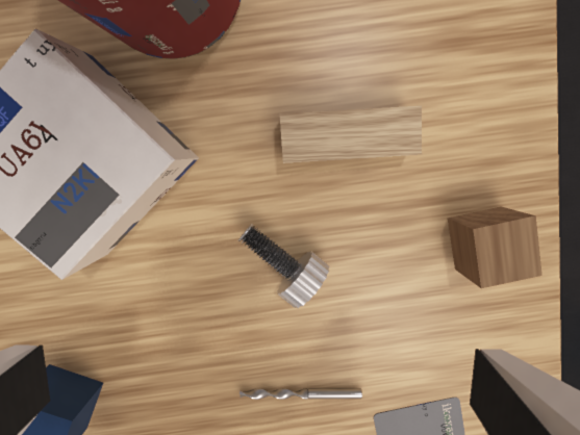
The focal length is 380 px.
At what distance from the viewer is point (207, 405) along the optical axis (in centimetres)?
22.9

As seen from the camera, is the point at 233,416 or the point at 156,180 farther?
the point at 233,416

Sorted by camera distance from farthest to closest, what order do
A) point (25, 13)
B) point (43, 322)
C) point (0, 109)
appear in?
point (43, 322)
point (25, 13)
point (0, 109)

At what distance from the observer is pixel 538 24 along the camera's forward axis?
0.190 meters

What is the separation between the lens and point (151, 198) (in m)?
0.186

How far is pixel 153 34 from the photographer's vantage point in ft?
0.502

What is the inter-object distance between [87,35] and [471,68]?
197 millimetres

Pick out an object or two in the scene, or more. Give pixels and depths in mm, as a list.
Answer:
- box [68, 155]: 160 mm
- bolt [294, 272]: 194 mm
- block [351, 134]: 176 mm
- cube [57, 419]: 195 mm

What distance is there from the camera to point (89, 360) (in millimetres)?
224

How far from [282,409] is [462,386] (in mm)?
111

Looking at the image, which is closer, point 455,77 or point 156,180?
point 156,180

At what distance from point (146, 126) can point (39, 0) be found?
93 mm

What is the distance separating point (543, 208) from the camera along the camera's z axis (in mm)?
207

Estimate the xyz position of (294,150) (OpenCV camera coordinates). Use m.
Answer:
(0.002, -0.032, 0.178)

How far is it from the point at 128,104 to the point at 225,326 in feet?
0.420

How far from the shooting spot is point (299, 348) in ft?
0.729

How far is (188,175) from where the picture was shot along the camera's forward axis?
0.205 metres

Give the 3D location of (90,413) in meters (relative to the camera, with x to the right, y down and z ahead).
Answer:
(-0.116, 0.114, 0.224)
